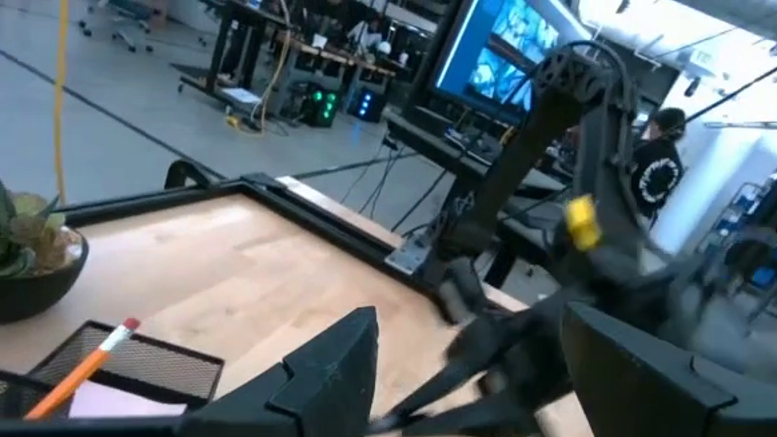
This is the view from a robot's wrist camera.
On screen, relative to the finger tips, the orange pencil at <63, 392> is lower.
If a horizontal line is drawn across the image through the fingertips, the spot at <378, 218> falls above it.
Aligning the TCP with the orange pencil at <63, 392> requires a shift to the left.
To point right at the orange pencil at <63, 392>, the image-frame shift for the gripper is down.
